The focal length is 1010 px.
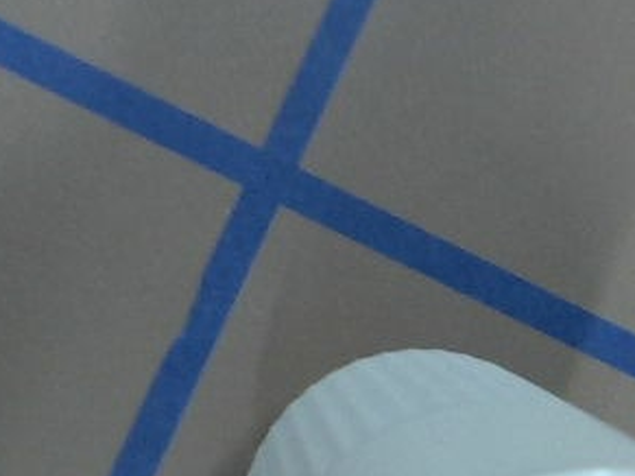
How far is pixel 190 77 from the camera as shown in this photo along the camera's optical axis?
0.237 m

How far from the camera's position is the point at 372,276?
252 mm

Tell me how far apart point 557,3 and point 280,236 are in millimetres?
93

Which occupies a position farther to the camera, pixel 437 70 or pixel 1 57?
pixel 437 70

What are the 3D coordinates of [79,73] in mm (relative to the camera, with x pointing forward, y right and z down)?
(229, -55, -38)

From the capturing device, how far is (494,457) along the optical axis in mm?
180

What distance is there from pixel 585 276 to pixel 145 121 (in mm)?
118

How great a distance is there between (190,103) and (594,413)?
128mm

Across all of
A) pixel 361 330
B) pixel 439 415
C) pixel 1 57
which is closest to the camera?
pixel 439 415

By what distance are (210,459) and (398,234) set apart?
0.070 meters

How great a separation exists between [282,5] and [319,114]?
28mm

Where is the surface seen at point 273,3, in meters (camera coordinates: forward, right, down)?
(0.241, -0.010, -0.057)

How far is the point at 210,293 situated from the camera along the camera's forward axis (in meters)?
0.242

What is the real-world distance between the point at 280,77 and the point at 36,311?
80 millimetres

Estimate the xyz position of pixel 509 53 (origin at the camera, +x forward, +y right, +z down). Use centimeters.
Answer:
(25.8, 4.8, -4.7)

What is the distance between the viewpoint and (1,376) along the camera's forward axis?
0.753 feet

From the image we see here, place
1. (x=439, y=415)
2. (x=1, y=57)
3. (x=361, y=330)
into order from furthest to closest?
1. (x=361, y=330)
2. (x=1, y=57)
3. (x=439, y=415)

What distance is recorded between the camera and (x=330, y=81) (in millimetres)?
246

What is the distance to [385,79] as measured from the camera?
25.0 centimetres

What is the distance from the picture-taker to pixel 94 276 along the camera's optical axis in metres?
0.234

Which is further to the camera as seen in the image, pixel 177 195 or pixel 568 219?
pixel 568 219

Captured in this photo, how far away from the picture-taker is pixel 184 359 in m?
0.241

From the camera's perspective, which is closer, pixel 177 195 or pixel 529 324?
pixel 177 195
